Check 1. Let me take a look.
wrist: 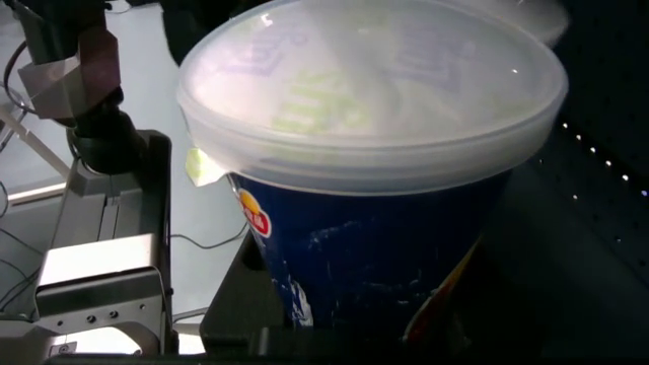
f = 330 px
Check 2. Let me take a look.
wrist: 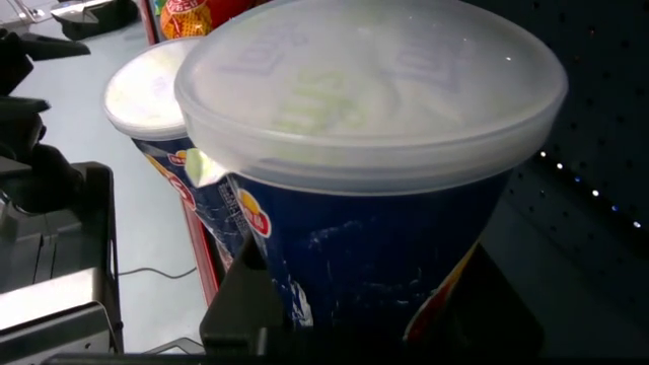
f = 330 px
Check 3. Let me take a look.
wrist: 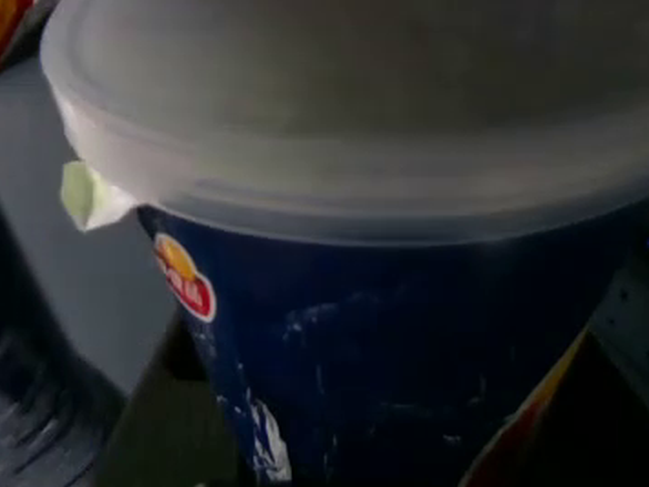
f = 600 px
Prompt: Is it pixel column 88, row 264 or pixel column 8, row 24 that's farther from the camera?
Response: Pixel column 8, row 24.

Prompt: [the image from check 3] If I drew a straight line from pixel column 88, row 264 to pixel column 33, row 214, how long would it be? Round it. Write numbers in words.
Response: Seven centimetres.

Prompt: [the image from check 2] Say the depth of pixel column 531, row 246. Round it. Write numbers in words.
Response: Thirty-one centimetres.

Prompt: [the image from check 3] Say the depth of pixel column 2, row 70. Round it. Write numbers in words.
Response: Fifty centimetres.

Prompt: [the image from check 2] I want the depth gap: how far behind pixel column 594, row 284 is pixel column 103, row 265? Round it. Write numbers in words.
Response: Sixteen centimetres.

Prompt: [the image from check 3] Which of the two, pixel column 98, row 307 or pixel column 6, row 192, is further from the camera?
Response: Pixel column 6, row 192.

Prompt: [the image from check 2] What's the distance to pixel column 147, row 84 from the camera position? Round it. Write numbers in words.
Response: Fifteen centimetres.

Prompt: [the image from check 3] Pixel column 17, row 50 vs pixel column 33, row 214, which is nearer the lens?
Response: Pixel column 33, row 214.

